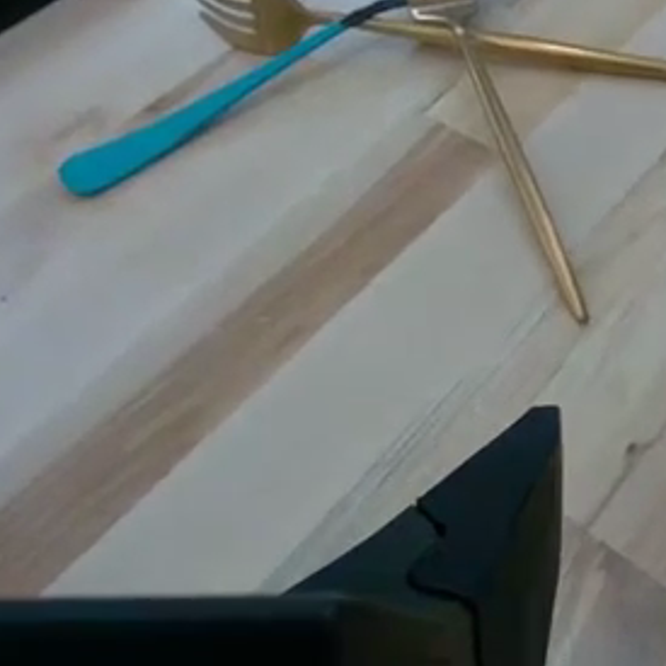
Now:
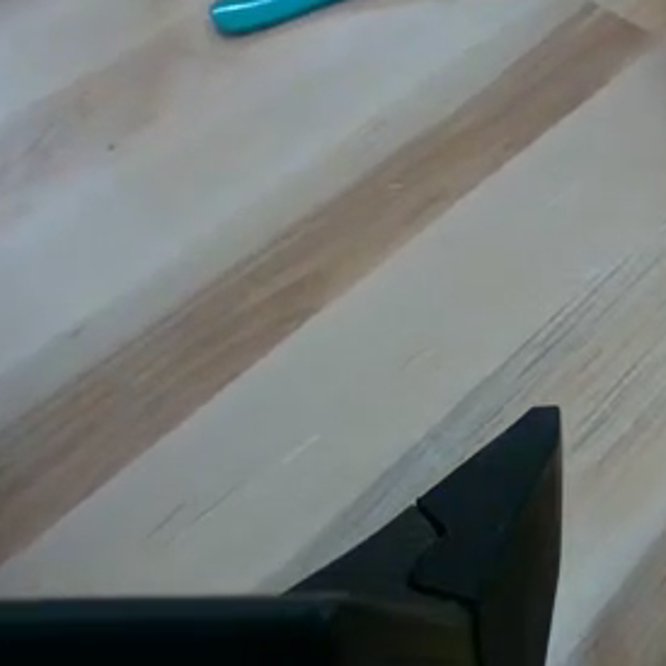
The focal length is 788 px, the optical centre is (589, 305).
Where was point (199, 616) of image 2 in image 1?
on the gripper
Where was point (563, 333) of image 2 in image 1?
[411, 447]
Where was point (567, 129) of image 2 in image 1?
[418, 250]
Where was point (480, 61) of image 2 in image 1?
[341, 188]
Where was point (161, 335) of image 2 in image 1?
[55, 479]
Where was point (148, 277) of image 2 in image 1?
[43, 423]
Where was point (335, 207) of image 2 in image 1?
[211, 342]
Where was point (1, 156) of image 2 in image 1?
out of view
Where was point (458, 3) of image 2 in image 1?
[321, 130]
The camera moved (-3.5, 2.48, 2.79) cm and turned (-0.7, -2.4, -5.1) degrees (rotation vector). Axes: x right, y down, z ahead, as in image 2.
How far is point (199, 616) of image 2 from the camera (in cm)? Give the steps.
Match in image 1: it moves with the camera, so can't triangulate
Depth ≈ 3.5 cm
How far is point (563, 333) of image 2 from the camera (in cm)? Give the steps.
Match in image 1: (411, 447)
Lens distortion: small
Corrected for the turn = (411, 447) rotated by (0.7, 2.4, 5.1) degrees = (434, 421)
Shift in x = 434 - 563 = -129 px
Pixels from centre = 434 - 589 = -155 px
Depth = (focal length * move right - pixels from centre * move ahead) / shift = (788 * (-3.5) - (-155) * 2.79) / (-129) = (-2758 - (-432.45)) / (-129) = -2325.55 / (-129) = 18.0 cm
